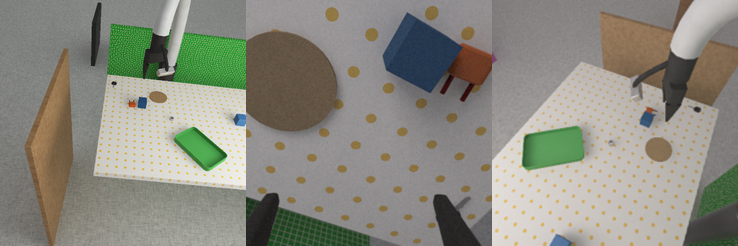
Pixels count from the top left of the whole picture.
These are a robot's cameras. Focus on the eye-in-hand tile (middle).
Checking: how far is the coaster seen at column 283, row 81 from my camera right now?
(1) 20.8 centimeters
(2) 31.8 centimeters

(1)

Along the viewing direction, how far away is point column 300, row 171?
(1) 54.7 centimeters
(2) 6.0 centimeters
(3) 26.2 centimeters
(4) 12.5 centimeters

(3)

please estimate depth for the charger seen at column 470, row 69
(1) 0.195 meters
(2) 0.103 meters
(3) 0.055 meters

(1)

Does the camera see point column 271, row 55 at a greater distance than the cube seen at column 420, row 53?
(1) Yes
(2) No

(1)

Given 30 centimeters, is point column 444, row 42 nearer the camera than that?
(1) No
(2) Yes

(2)

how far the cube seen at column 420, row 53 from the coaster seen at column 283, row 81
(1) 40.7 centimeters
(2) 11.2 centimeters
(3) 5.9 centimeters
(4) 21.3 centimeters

(2)

